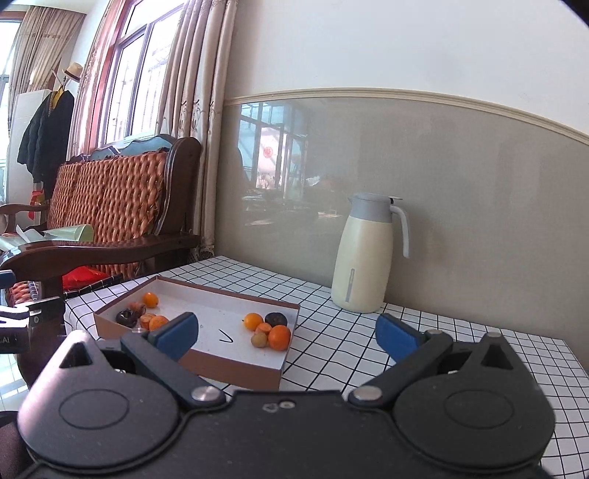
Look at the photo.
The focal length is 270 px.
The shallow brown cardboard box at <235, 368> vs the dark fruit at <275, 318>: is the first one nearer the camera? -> yes
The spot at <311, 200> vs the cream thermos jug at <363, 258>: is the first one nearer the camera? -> no
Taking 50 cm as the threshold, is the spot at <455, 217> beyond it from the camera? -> yes
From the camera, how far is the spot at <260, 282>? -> roughly 751 mm
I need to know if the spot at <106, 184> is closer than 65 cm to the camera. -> no
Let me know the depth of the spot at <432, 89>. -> roughly 568 mm
